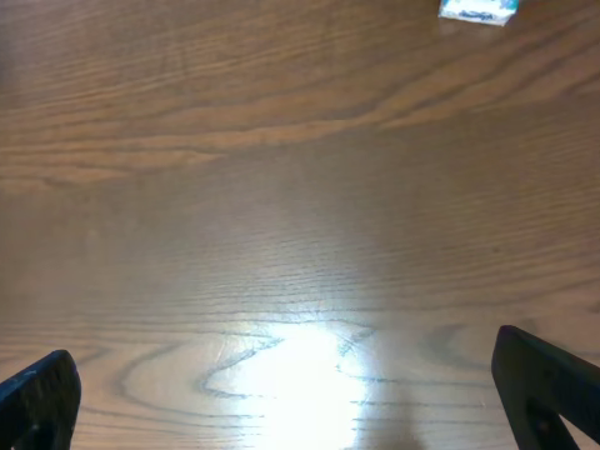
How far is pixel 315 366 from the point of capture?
1.281 feet

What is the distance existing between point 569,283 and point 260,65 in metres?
0.325

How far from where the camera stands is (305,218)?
37.8 centimetres

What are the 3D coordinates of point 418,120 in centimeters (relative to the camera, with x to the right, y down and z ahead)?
(10.1, -9.0, 35.5)

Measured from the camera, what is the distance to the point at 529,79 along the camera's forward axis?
33.9 cm

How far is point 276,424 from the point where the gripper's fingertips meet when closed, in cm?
34.9

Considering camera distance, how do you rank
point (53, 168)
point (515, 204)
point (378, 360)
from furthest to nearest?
point (53, 168) > point (378, 360) > point (515, 204)

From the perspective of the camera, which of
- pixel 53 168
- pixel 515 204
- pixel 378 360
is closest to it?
pixel 515 204

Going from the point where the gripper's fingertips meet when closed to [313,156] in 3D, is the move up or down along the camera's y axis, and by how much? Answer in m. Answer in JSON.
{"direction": "up", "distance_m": 0.097}

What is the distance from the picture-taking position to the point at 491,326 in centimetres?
36.3

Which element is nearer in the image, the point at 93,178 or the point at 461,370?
the point at 461,370

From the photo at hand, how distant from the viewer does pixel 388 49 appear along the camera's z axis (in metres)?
0.353

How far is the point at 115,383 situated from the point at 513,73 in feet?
1.586

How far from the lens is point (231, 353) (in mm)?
402

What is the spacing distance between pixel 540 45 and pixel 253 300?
1.076ft

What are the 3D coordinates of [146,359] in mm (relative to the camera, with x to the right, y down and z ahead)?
(-162, 142, 417)

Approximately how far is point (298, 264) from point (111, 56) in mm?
276

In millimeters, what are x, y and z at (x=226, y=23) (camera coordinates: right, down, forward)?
(-68, -187, 370)

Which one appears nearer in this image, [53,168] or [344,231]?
[344,231]

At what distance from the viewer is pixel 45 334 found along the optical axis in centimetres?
43.3

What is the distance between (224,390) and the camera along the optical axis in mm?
407

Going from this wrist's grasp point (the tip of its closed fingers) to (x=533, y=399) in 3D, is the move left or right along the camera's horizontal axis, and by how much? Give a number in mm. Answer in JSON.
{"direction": "right", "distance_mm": 54}

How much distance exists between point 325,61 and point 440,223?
0.174 metres

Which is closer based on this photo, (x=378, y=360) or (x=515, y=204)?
(x=515, y=204)

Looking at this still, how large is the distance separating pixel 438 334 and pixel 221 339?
204 millimetres

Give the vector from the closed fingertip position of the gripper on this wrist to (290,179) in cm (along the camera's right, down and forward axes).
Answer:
(-0.3, -7.7, 28.1)

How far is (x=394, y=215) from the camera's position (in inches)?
14.40
